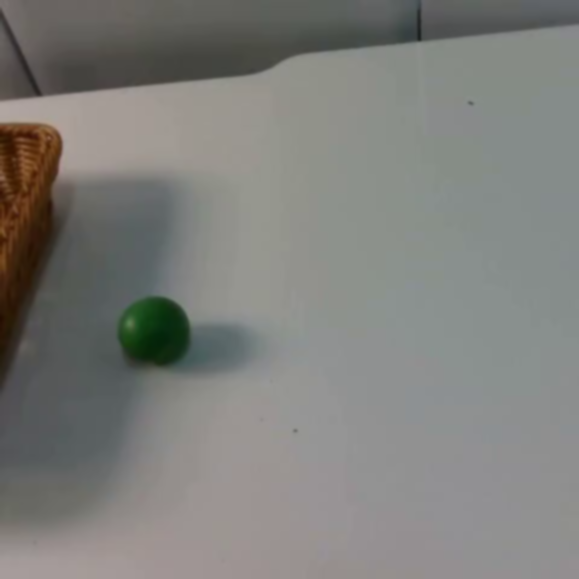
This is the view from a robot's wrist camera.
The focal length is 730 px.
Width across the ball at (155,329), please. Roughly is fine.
4 cm

